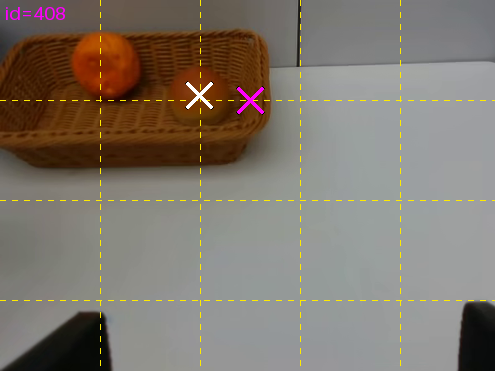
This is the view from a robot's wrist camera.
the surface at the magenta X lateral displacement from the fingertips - 0.017 metres to the left
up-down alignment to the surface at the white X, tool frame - 0.007 metres up
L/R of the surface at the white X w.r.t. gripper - left
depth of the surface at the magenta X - 0.490 metres
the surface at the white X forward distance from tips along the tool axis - 0.381 metres
